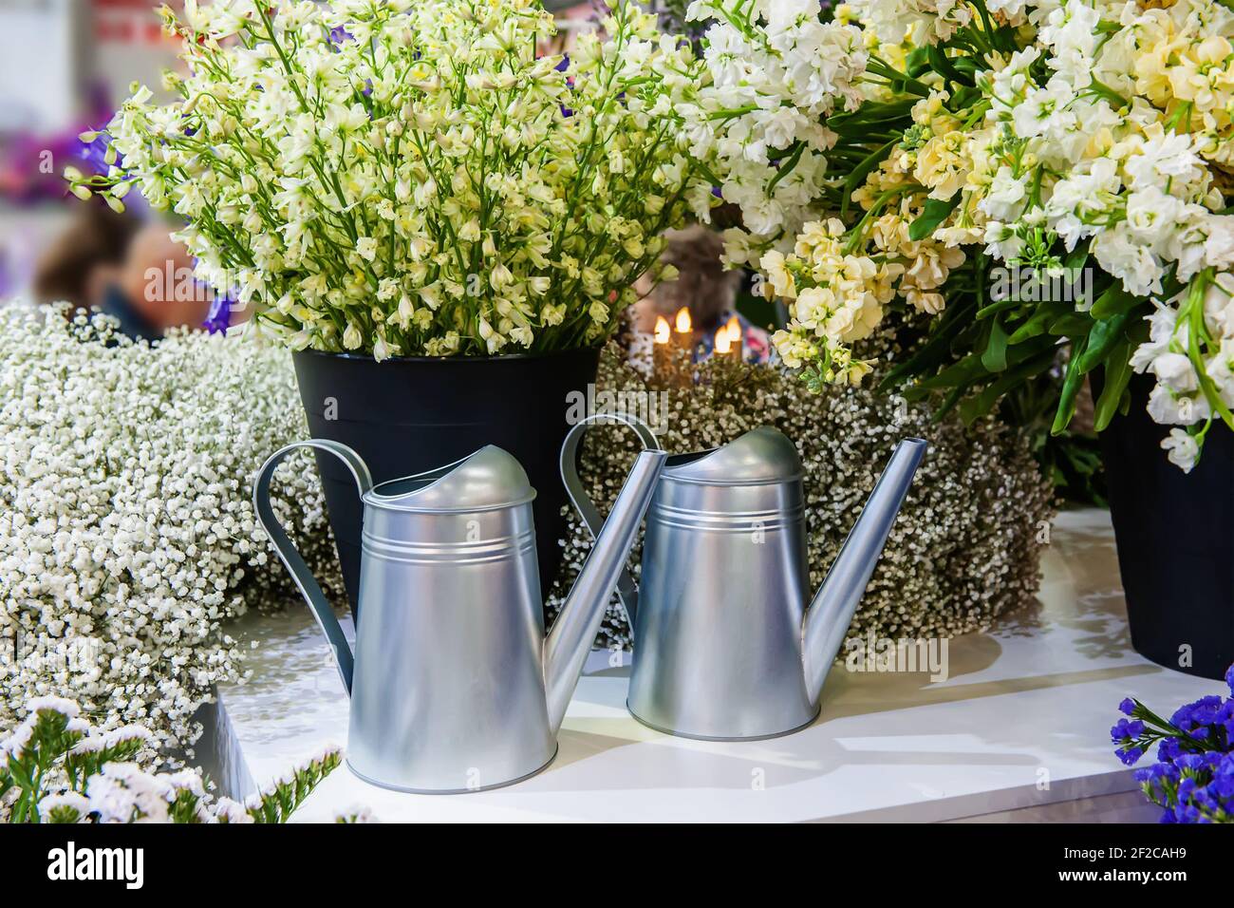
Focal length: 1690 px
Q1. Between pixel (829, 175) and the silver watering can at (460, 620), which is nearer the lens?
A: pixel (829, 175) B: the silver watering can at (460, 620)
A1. B

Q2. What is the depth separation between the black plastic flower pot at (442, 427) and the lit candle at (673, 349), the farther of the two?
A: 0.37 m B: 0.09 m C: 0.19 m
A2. C

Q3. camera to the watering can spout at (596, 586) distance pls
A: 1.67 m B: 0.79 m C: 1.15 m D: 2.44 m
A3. C

